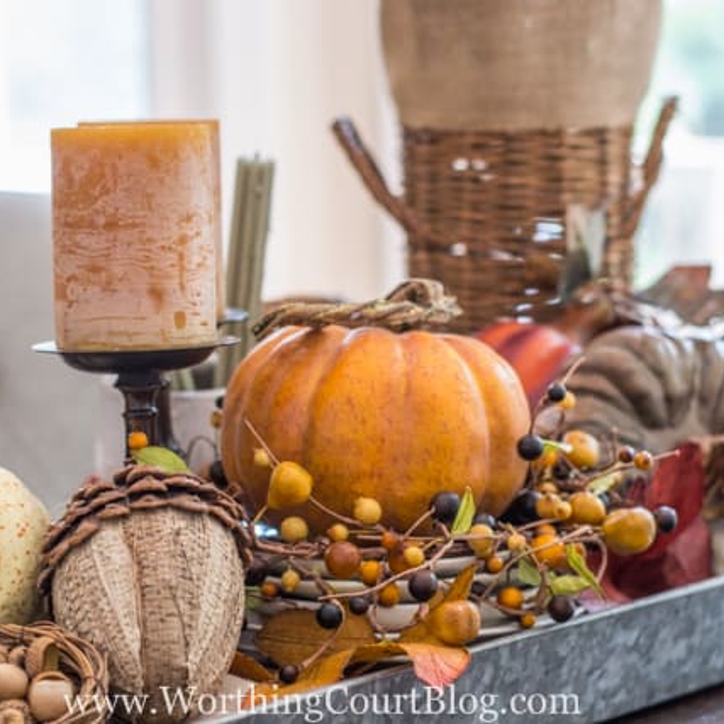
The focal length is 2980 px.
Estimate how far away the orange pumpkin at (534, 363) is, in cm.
167.6
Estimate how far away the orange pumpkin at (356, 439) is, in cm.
141.3
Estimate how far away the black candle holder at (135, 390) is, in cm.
137.8
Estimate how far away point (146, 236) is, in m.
1.359
